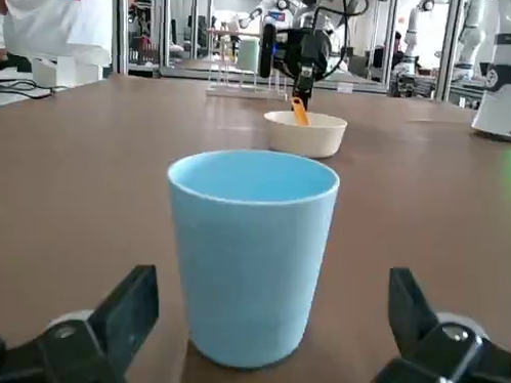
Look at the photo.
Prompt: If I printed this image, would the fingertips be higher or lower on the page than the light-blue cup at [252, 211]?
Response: Lower.

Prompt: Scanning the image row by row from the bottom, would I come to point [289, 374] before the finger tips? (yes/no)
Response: Yes.

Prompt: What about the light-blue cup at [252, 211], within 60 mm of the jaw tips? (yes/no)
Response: Yes.

